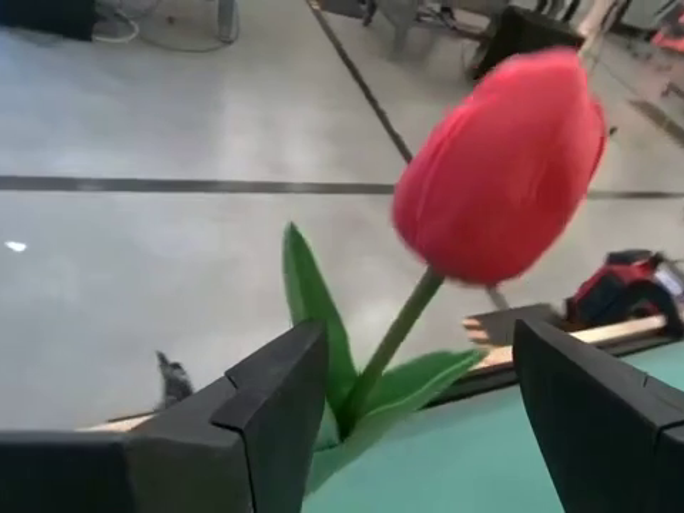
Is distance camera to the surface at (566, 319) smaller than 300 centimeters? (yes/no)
Yes
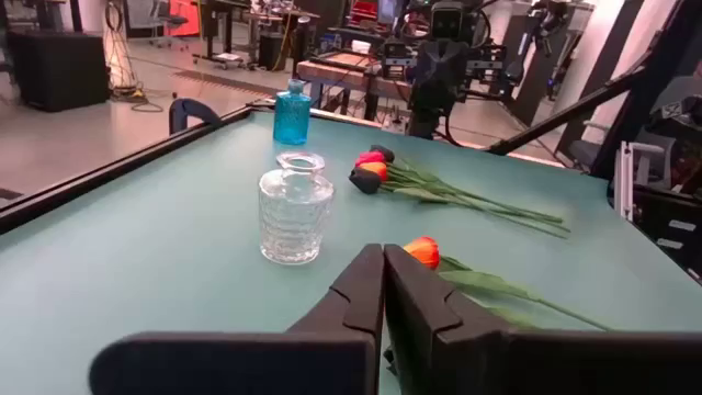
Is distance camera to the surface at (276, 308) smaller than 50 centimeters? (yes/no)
Yes
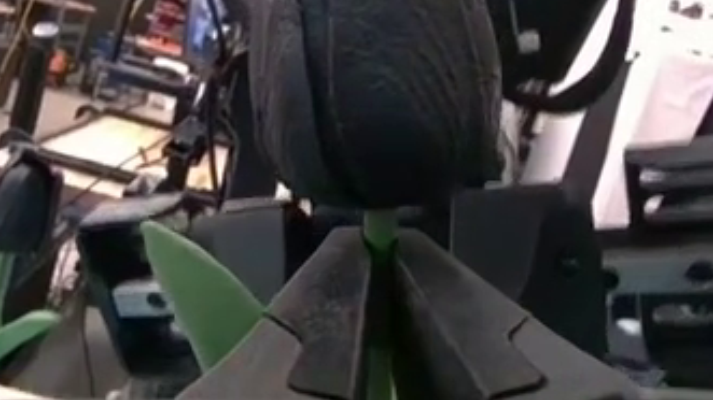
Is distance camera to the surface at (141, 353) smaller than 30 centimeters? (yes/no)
Yes
